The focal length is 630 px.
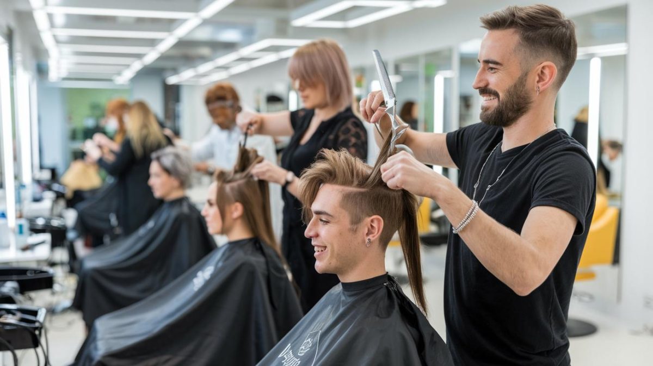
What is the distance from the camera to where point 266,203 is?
249 cm

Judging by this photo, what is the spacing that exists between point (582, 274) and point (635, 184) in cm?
66

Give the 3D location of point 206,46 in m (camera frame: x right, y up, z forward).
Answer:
(-1.74, 1.98, 9.22)

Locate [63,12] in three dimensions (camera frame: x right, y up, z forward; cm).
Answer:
(-206, 134, 498)

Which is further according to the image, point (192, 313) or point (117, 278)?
point (117, 278)

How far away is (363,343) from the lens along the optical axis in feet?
4.44

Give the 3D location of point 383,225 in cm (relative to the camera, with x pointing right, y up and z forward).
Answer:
(13, -10, 145)

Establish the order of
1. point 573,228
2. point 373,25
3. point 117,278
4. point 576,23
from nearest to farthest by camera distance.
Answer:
point 573,228
point 117,278
point 576,23
point 373,25

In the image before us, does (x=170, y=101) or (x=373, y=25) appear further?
(x=170, y=101)

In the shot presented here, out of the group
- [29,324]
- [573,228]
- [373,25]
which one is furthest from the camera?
[373,25]

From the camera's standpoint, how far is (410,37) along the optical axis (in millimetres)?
6492

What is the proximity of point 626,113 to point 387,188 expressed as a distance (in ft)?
10.3

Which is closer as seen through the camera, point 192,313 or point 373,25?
point 192,313

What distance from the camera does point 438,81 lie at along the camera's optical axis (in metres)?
5.92

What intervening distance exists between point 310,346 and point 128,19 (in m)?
6.31

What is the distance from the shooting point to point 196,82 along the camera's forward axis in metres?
13.7

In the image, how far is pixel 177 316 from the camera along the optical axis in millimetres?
2205

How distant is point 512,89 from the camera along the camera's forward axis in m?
1.26

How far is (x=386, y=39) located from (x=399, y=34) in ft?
1.08

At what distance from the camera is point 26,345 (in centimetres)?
213

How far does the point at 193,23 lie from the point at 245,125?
345 centimetres

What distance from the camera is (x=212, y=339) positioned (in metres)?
2.16

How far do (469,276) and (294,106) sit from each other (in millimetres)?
8271
